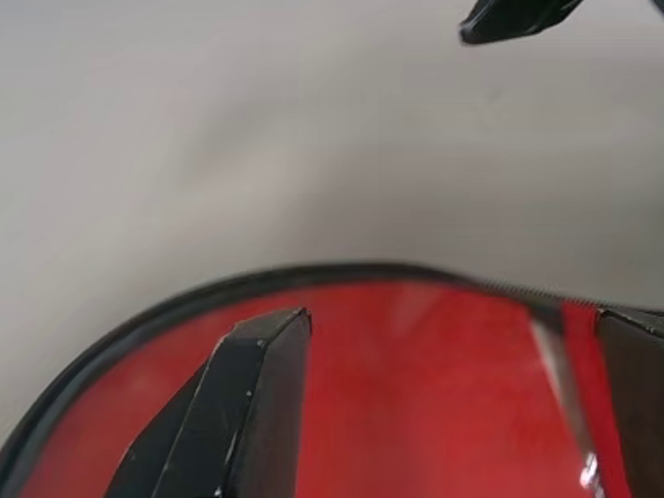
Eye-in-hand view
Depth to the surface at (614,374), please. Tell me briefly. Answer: Around 9.4 centimeters.
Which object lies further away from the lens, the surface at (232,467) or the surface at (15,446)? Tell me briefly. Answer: The surface at (15,446) is farther.
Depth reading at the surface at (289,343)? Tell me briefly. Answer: Roughly 8.8 centimeters.
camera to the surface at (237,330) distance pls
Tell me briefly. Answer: It's roughly 8.5 centimeters from the lens.
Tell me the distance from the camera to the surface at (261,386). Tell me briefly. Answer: 7.3 centimeters or so.
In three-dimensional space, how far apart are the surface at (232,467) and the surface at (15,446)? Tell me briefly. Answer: Around 13.9 centimeters, point to point.
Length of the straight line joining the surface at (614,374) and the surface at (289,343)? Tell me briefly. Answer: 5.0 centimeters or so.
